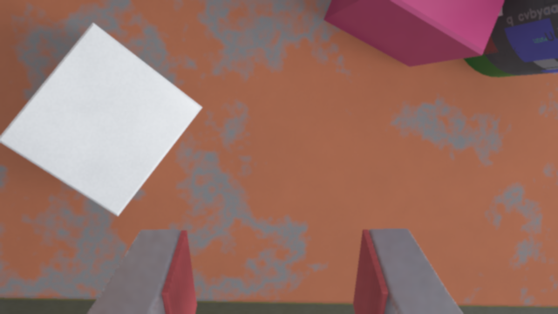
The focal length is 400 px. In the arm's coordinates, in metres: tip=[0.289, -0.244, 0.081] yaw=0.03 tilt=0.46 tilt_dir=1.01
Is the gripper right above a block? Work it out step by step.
Block: pixel (101, 120)
Going straight down, the gripper lands at: (220, 189)
Offset right in the image ≈ -0.043 m
Offset up in the image ≈ 0.033 m
Image right, in the arm's axes = (cos(yaw), sin(yaw)) = (cos(0.03), sin(0.03)) = (1.000, 0.030)
Image up, in the arm's axes = (-sin(yaw), cos(yaw)) = (-0.030, 1.000)
Move = offset right × image right + offset up × image up = -0.043 × (1.000, 0.030) + 0.033 × (-0.030, 1.000) = (-0.044, 0.032) m
New position = tip + move = (0.289, -0.244) + (-0.044, 0.032) = (0.245, -0.212) m
Length of the move = √((-0.044)² + 0.032²) = 0.054 m
Lined up (within 0.02 m)? 0.054 ≥ 0.02, so no
